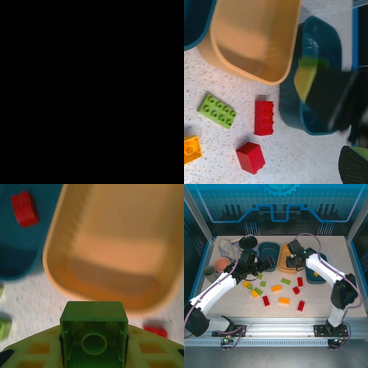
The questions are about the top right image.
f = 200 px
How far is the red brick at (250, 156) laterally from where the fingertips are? 0.2 inches to the left
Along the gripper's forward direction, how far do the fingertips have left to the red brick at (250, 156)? 6.8 inches
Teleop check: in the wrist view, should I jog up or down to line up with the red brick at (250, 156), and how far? 7.3 inches down
